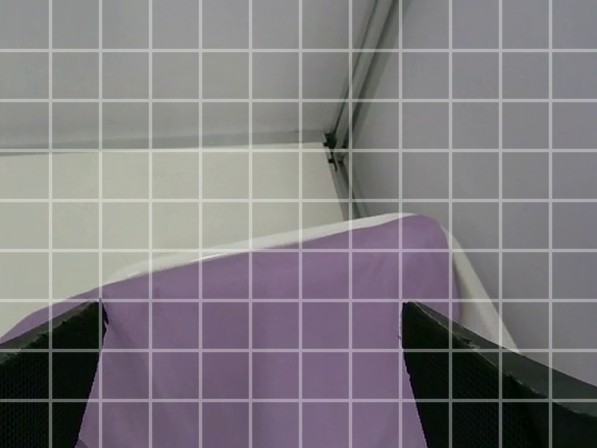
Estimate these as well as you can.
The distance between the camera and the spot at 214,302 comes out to twenty-seven centimetres.
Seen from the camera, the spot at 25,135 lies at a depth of fifty-eight centimetres.
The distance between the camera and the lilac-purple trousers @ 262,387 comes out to twenty-eight centimetres.
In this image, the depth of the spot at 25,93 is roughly fifty-four centimetres.
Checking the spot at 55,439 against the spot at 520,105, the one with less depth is the spot at 55,439.
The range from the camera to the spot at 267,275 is twenty-nine centimetres.
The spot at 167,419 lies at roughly twenty-four centimetres from the camera.
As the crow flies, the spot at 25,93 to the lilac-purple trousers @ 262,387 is forty-five centimetres.
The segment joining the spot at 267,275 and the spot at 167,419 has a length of ten centimetres.
